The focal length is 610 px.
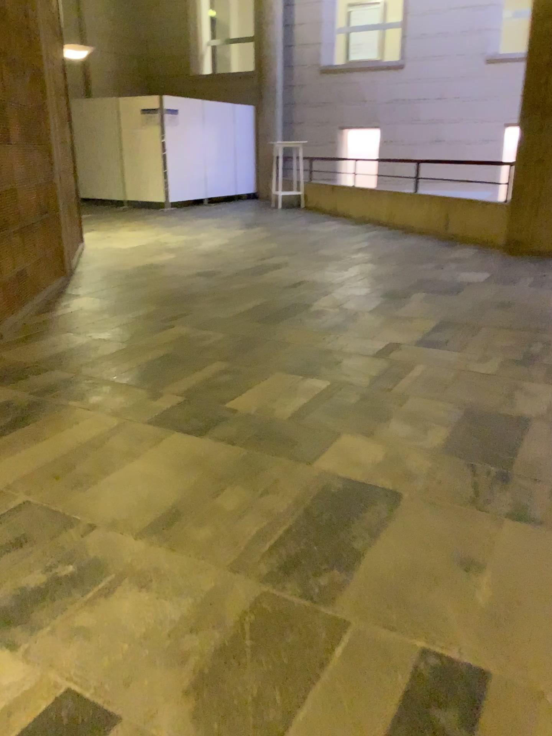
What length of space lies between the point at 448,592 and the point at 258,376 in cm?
160

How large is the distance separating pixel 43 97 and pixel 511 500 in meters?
3.71

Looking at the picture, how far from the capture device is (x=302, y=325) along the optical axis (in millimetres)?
3797

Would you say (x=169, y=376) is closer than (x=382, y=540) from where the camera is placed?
No

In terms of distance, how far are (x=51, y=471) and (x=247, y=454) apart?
0.68m

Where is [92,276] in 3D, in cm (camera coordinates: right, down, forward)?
(-149, -68, 498)

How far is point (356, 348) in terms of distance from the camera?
3354 mm

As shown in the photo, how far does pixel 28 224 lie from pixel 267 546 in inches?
126

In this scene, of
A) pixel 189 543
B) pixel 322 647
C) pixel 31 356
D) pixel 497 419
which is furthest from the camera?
pixel 31 356

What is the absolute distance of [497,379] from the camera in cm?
289

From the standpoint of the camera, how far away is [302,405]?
261cm

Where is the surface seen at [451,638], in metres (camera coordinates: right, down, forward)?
(0.39, 0.62, 1.36)

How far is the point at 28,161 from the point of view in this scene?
398 cm

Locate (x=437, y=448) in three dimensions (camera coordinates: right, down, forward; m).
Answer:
(0.59, 0.32, 2.23)

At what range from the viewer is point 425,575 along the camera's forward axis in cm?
157

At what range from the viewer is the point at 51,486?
2004mm

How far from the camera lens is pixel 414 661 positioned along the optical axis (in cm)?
130

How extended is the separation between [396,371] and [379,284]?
6.35 ft

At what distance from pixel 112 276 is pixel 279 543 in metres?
3.75

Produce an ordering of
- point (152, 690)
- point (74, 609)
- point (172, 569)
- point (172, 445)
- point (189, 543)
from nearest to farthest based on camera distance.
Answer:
1. point (152, 690)
2. point (74, 609)
3. point (172, 569)
4. point (189, 543)
5. point (172, 445)

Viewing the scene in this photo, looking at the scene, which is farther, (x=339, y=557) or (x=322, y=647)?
(x=339, y=557)

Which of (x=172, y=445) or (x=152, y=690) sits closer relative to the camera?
(x=152, y=690)

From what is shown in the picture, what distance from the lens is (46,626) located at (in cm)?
140
